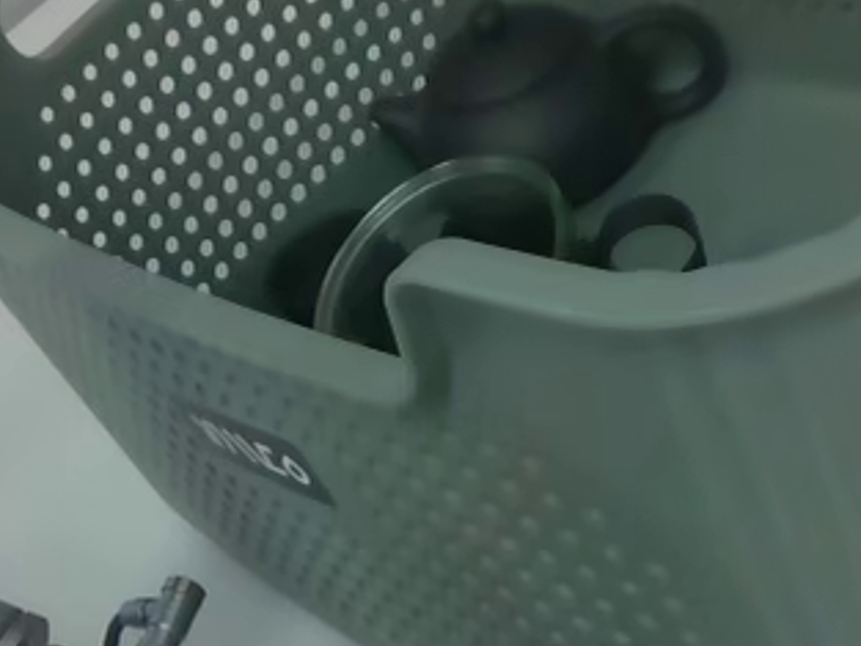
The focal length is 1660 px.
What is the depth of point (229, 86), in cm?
55.6
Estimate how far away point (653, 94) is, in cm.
57.4
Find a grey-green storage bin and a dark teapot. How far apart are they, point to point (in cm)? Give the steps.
Grey-green storage bin: at (856, 515), depth ~ 25.3 cm
Dark teapot: at (546, 83), depth ~ 54.7 cm
Difference in the image plane ~ 14.3 cm
Depth difference = 54.7 - 25.3 = 29.4 cm
Total distance = sqrt(difference in the image plane**2 + depth difference**2) = sqrt(14.3**2 + 29.4**2) = 32.7 cm
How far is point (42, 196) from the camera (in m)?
0.52
